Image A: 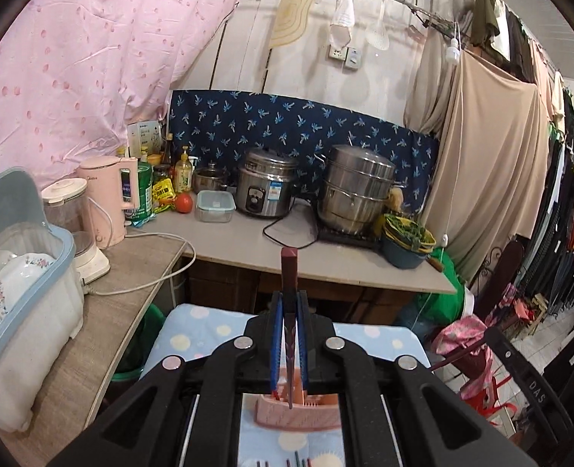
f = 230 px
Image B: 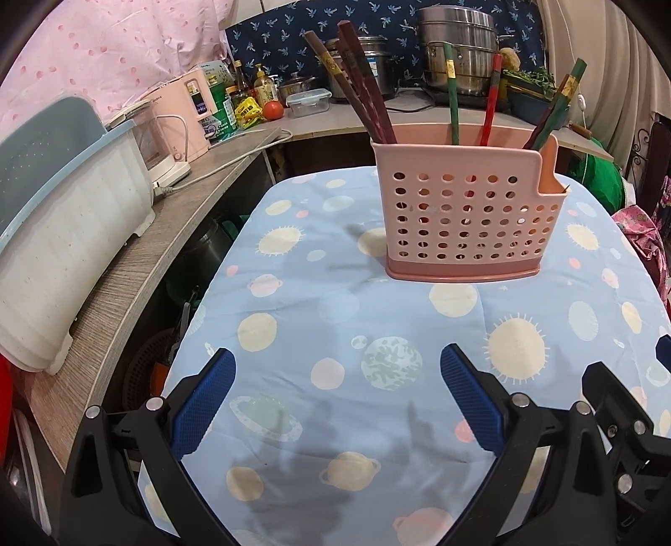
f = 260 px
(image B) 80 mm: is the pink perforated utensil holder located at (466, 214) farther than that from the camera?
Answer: Yes.
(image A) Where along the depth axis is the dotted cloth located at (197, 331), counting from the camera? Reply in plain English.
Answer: The distance from the camera to the dotted cloth located at (197, 331) is 477 mm.
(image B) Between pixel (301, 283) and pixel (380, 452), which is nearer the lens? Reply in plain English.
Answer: Checking pixel (380, 452) against pixel (301, 283), the one with less depth is pixel (380, 452).
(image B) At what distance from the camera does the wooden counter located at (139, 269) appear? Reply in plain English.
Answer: From where the picture was taken, the wooden counter located at (139, 269) is about 271 mm away.
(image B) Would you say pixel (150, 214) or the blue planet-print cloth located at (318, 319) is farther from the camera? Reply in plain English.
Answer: Comparing the blue planet-print cloth located at (318, 319) and pixel (150, 214), the more distant object is pixel (150, 214).
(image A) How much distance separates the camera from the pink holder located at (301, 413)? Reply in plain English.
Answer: The camera sees the pink holder located at (301, 413) at a depth of 264 mm.
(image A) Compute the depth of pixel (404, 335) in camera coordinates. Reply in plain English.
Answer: Relative to the camera, pixel (404, 335) sits at a depth of 568 mm.
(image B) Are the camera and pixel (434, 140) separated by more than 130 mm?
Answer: Yes.
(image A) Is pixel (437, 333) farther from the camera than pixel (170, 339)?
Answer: Yes.
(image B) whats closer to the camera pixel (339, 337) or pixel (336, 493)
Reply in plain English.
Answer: Between pixel (336, 493) and pixel (339, 337), the nearer to the camera turns out to be pixel (336, 493).
